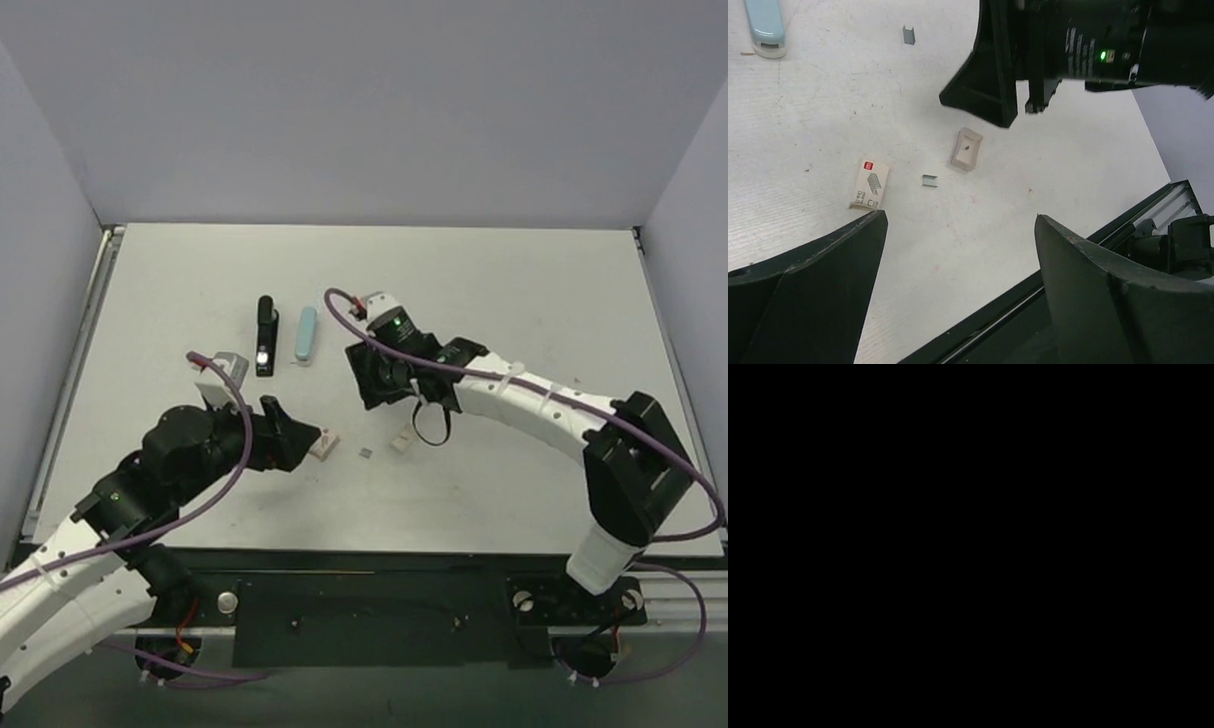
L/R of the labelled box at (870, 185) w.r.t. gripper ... left
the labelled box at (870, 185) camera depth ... 12.2 in
